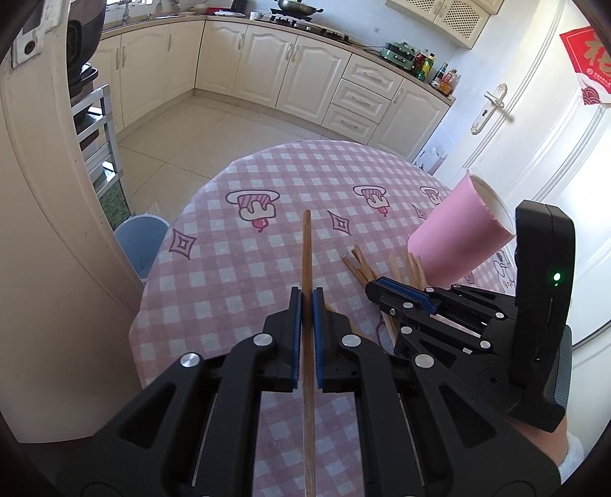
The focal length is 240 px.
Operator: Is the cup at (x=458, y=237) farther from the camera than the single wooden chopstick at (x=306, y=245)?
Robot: Yep.
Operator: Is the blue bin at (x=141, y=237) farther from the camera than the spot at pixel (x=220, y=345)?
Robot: Yep.
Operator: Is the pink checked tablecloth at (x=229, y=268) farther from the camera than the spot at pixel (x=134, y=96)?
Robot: Nope.
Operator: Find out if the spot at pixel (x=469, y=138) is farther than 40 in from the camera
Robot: Nope.
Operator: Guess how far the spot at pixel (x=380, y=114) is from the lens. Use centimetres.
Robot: That's 154.1 cm.
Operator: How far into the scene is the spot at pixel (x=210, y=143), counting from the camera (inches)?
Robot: About 52.1 in from the camera.
